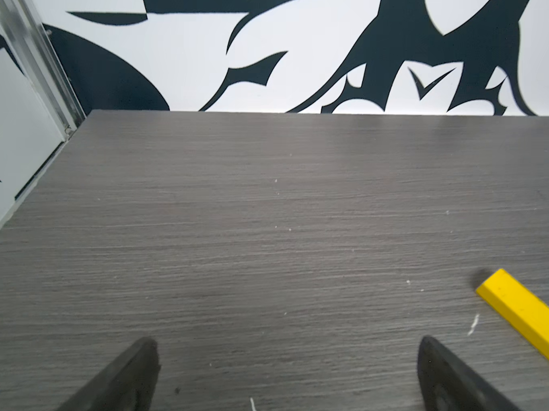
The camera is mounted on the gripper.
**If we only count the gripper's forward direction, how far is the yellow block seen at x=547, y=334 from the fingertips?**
78 mm.

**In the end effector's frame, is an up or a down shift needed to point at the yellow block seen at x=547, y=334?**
Down.

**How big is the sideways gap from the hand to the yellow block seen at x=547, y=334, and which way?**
Right: 204 mm.

